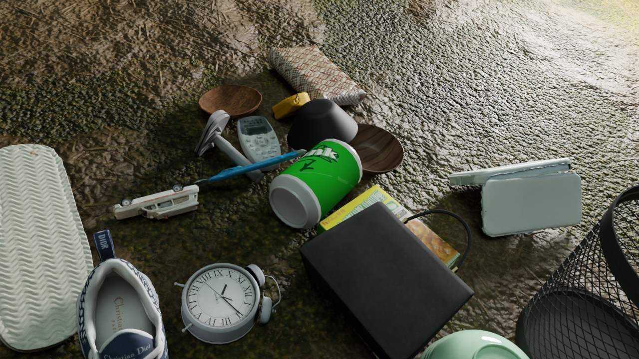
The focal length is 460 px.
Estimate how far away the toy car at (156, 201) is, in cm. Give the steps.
Edge pixels: (114, 215), (197, 196)
True size parallel to the image plane ≈ 11.7 cm
Size in pixels = √((197 - 114)² + (215 - 196)²) = 85 px
Distance from the camera = focal length × true size / size in pixels = 460 × 11.7 / 85 = 63.3 cm
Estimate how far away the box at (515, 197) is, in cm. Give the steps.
Edge pixels: (449, 183), (570, 165)
True size parallel to the image plane ≈ 20.8 cm
Size in pixels = √((570 - 449)² + (183 - 165)²) = 122 px
Distance from the camera = focal length × true size / size in pixels = 460 × 20.8 / 122 = 78.4 cm
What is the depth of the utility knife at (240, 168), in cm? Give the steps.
Edge pixels: (188, 184), (306, 150)
True size parallel to the image plane ≈ 18.0 cm
Size in pixels = √((306 - 188)² + (184 - 150)²) = 123 px
Distance from the camera = focal length × true size / size in pixels = 460 × 18.0 / 123 = 67.3 cm
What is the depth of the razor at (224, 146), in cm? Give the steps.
Edge pixels: (196, 144), (263, 176)
True size parallel to the image plane ≈ 11.5 cm
Size in pixels = √((263 - 196)² + (176 - 144)²) = 74 px
Distance from the camera = focal length × true size / size in pixels = 460 × 11.5 / 74 = 71.5 cm
